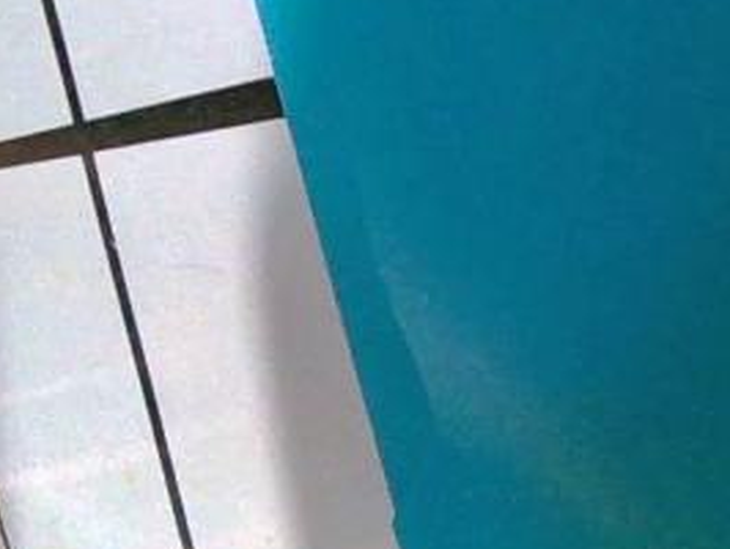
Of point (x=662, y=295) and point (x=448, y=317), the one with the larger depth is point (x=448, y=317).
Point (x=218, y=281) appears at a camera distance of 13.0cm.
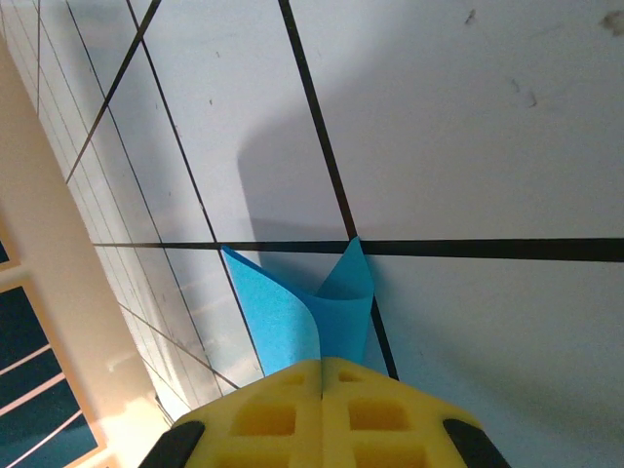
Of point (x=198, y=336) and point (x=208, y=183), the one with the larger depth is point (x=198, y=336).
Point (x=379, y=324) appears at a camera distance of 11.1cm.
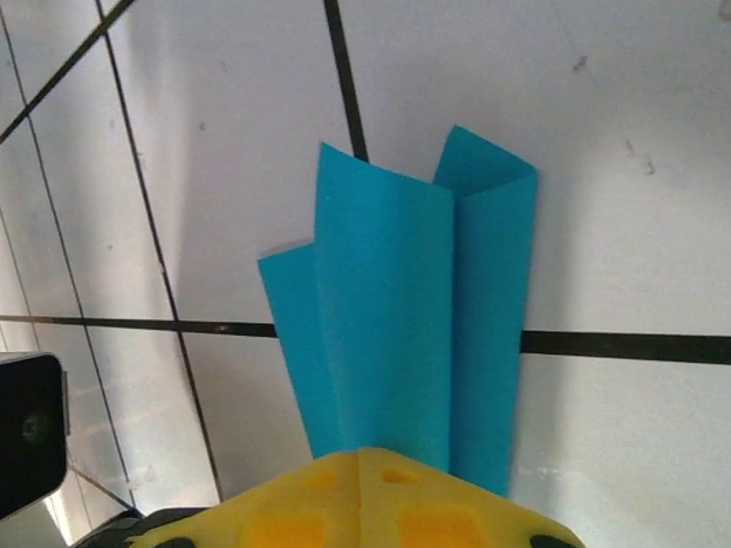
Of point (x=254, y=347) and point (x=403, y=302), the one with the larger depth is point (x=254, y=347).
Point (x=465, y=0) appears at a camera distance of 8.5cm.
